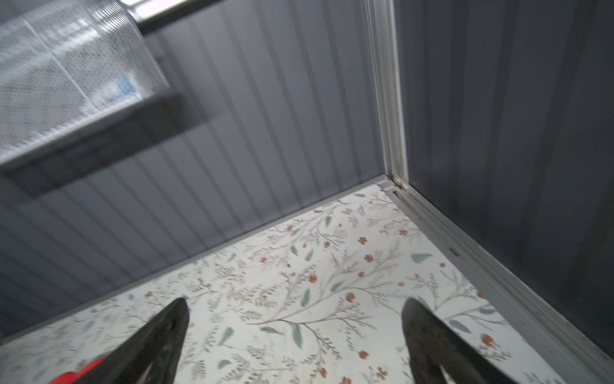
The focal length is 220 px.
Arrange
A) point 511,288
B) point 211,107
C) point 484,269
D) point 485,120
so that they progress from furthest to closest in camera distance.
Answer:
1. point 211,107
2. point 484,269
3. point 511,288
4. point 485,120

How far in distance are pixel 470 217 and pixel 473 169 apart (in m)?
0.09

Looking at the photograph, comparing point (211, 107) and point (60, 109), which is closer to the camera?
point (60, 109)

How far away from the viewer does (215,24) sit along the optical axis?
1.207 ft

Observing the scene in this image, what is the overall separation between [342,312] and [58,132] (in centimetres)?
48.3

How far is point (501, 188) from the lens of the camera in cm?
29.3

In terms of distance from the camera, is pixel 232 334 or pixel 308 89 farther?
pixel 308 89

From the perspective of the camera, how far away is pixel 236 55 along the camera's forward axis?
0.39m

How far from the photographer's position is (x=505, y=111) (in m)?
0.25

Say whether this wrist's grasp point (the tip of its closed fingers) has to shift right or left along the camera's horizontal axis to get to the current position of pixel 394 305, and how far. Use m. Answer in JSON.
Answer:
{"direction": "right", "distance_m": 0.144}

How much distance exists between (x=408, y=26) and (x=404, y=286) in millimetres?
393

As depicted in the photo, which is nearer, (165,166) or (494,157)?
(494,157)

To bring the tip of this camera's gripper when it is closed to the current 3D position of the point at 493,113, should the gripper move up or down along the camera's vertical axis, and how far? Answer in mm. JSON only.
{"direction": "up", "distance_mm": 135}

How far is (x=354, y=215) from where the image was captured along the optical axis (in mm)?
473

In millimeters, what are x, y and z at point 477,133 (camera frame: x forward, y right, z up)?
(298, 251, 69)

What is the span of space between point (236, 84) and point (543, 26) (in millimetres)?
408

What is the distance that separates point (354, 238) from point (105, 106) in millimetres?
449

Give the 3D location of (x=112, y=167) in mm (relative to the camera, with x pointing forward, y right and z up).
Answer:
(451, -383, 38)

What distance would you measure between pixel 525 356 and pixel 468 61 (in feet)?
1.06

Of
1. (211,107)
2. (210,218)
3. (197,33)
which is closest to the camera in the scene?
(197,33)

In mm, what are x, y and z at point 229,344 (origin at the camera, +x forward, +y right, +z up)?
(357, -110, -244)

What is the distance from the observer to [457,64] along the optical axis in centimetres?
29.1

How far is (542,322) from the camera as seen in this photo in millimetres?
273

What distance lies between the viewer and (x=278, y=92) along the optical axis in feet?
1.43

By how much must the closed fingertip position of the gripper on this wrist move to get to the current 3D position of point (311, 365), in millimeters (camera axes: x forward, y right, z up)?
(201, 23, -178)

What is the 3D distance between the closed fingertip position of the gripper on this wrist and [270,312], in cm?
32.2

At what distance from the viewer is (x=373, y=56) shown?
0.43 m
